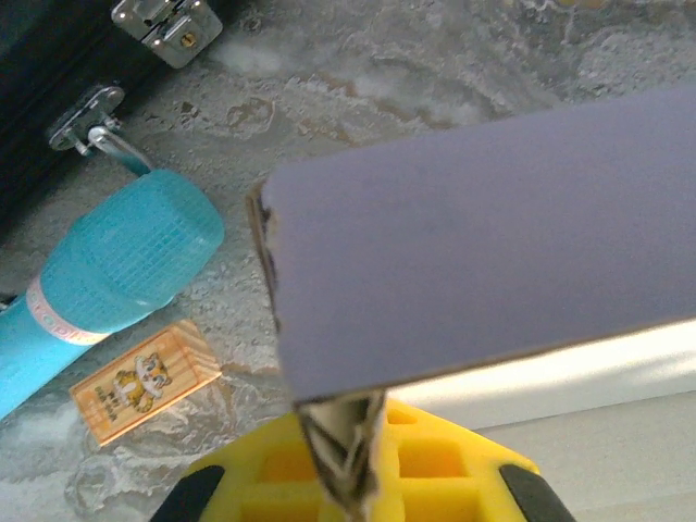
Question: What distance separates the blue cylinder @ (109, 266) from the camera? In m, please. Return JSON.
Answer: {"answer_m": 0.148}

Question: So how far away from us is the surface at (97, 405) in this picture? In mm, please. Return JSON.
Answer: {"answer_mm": 182}

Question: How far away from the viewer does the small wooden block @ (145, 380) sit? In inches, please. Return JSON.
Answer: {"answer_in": 7.0}

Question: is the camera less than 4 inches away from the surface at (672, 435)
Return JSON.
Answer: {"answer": false}

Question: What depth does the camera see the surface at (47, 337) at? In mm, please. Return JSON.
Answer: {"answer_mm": 160}

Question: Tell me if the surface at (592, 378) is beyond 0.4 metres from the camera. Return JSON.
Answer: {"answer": false}

